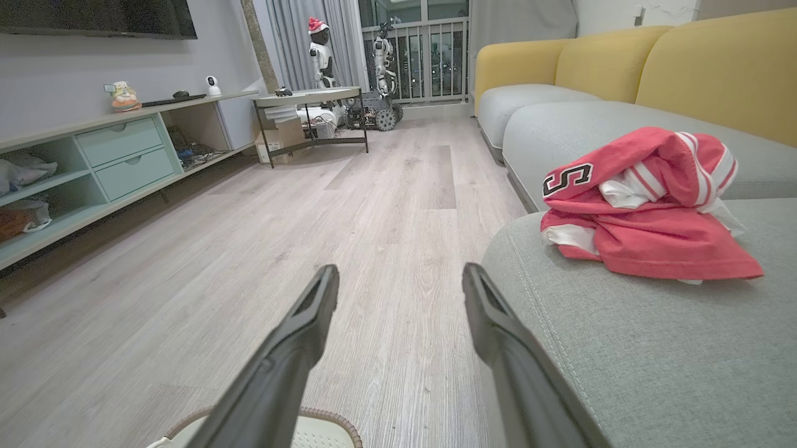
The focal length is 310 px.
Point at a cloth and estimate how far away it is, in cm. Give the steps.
Position in the image: (632, 198)
Endpoints: (651, 277), (655, 127)
Size in the image = √((655 − 651)² + (277 − 127)²) = 150 px
Real size ≈ 14.8 cm
Distance = focal length × real size / size in the image = 310 × 14.8 / 150 = 30.6 cm
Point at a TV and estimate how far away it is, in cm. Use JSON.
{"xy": [156, 19], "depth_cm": 187.1}
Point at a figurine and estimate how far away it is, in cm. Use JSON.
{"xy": [126, 103], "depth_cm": 166.8}
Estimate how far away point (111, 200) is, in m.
1.35
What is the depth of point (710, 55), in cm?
103.9
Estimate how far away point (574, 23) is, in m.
2.84
